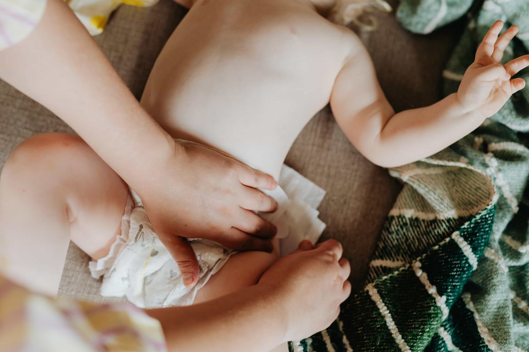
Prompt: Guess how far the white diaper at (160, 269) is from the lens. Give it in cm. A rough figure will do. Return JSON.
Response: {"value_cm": 54}

